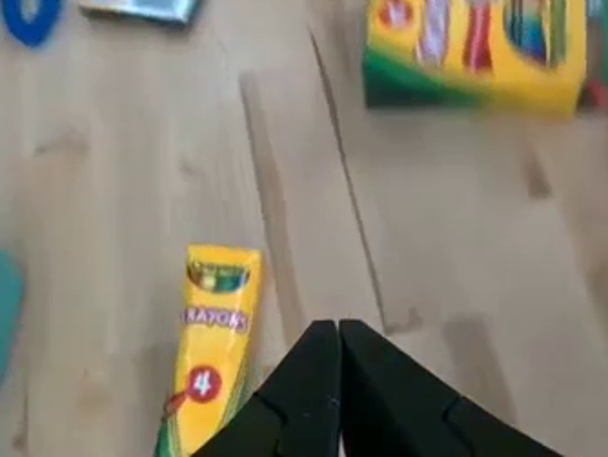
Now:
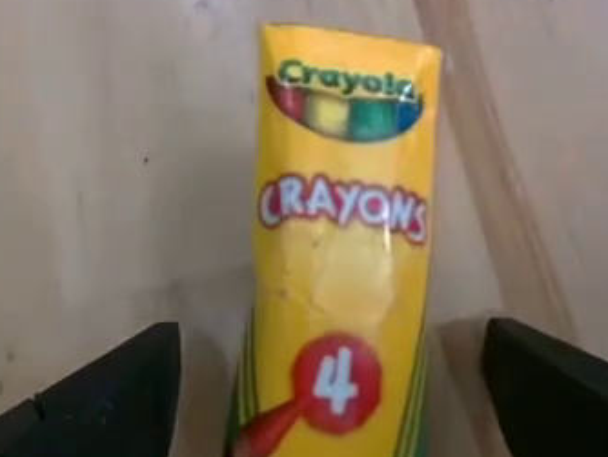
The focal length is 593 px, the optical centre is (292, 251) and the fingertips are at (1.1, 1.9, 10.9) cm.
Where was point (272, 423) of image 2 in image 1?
[178, 398]
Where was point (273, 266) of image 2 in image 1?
[183, 340]
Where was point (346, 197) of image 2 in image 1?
[212, 314]
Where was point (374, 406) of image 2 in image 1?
[217, 392]
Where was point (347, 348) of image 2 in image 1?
[208, 371]
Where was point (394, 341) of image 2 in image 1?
[227, 369]
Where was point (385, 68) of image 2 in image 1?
[233, 262]
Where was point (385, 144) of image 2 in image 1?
[230, 293]
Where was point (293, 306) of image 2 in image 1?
[189, 355]
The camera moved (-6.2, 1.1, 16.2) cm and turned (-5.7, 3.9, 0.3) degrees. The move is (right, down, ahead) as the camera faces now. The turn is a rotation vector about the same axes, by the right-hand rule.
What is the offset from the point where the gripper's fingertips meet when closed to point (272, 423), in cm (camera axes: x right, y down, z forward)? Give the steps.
In image 1: (178, 398)
Lens distortion: small
Corrected for the turn = (178, 398) rotated by (5.7, -3.9, -0.3) degrees = (139, 339)
Parallax in x = 139 - 272 = -133 px
Pixels from centre = 139 - 292 = -153 px
Depth = (focal length * move right - pixels from centre * move ahead) / parallax = (593 * (-6.2) - (-153) * 16.2) / (-133) = (-3676.6 - (-2478.6)) / (-133) = -1198 / (-133) = 9.0 cm
Right of the camera = (x - centre x) * depth / focal length = (272 - 292) * 9.0 / 593 = -0.3 cm
Down from the camera = (y - centre y) * depth / focal length = (423 - 251) * 9.0 / 593 = 2.6 cm
From the fingertips = (right, down, depth) - fingertips = (-0.3, 2.6, 9.0) - (1.1, 1.9, 10.9) = (-1.4, 0.7, -1.9) cm
If I closed now, would that point be between the fingertips? yes
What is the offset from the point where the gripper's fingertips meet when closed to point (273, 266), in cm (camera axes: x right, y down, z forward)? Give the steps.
In image 1: (183, 340)
Lens distortion: small
Corrected for the turn = (183, 340) rotated by (5.7, -3.9, -0.3) degrees = (142, 282)
Parallax in x = 142 - 273 = -131 px
Pixels from centre = 142 - 292 = -150 px
Depth = (focal length * move right - pixels from centre * move ahead) / parallax = (593 * (-6.2) - (-150) * 16.2) / (-131) = (-3676.6 - (-2430)) / (-131) = -1246.6 / (-131) = 9.5 cm
Right of the camera = (x - centre x) * depth / focal length = (273 - 292) * 9.5 / 593 = -0.3 cm
Down from the camera = (y - centre y) * depth / focal length = (266 - 251) * 9.5 / 593 = 0.2 cm
From the fingertips = (right, down, depth) - fingertips = (-0.3, 0.2, 9.5) - (1.1, 1.9, 10.9) = (-1.4, -1.7, -1.4) cm
If I closed now, would that point be between the fingertips? no
